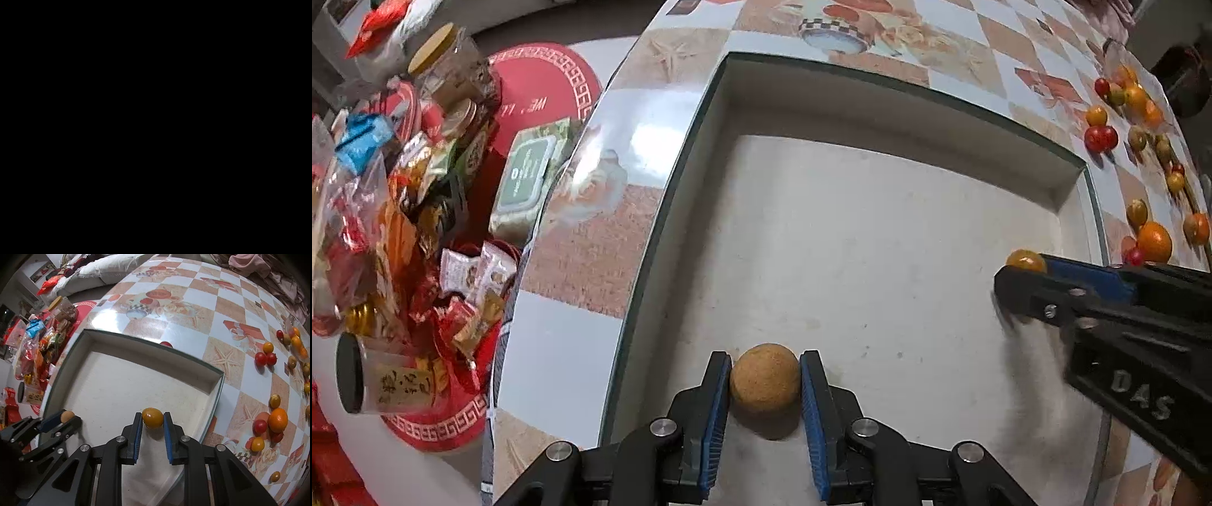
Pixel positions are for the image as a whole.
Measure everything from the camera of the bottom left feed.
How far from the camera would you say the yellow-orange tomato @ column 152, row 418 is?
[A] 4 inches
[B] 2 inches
A
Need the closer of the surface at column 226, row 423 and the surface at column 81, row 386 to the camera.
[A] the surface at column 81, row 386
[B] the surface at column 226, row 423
B
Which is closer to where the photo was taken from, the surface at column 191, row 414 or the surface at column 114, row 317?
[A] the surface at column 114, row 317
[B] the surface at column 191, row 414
B
